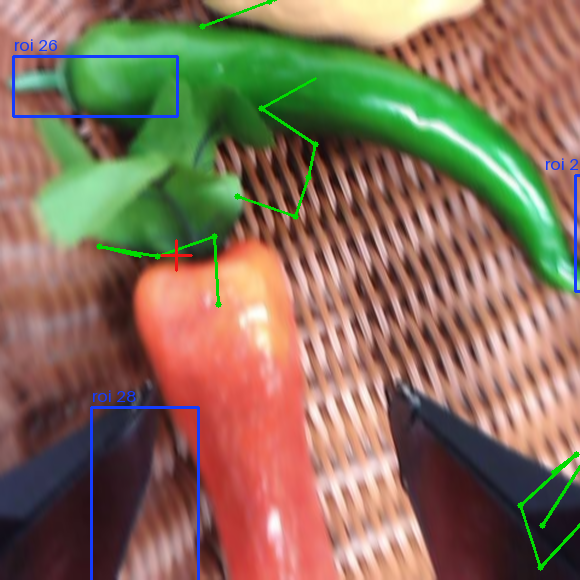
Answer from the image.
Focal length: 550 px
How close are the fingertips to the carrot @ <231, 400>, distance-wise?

0.5 inches from the fingertips.

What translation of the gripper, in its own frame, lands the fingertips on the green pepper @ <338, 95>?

0.7 inches to the right, 2.7 inches up and 2.1 inches forward, gripper frame.

